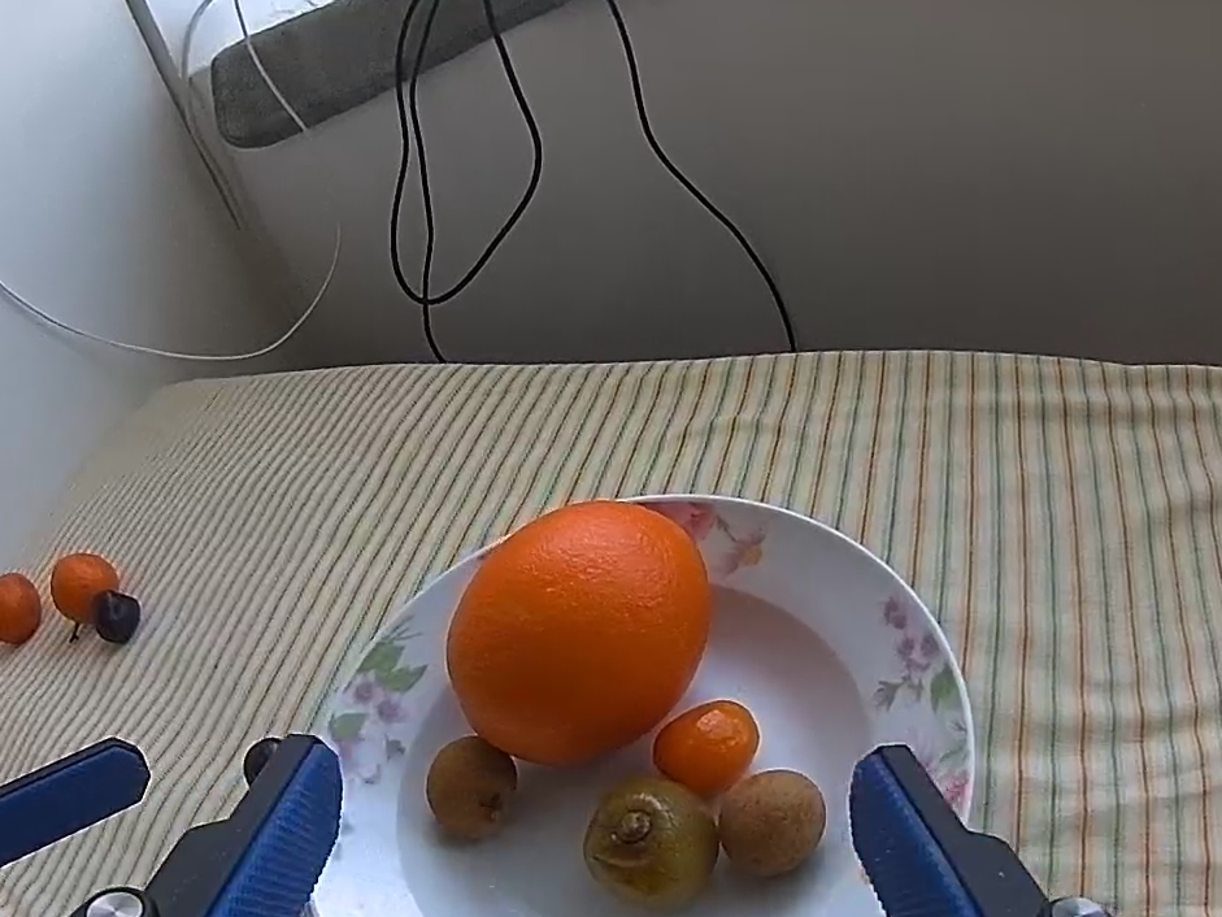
Looking at the front of a transparency of this image, is the tangerine at (709, 743) on the left or right of the dark fruit at (470, 785)? -> right
If a list named the dark fruit at (470, 785) as the bulky one and the orange at (579, 626) as the compact one, would the list contain an error? -> yes
In the camera view, does sliding the dark fruit at (470, 785) away from the tangerine at (709, 743) mean moving it left or right? -> left
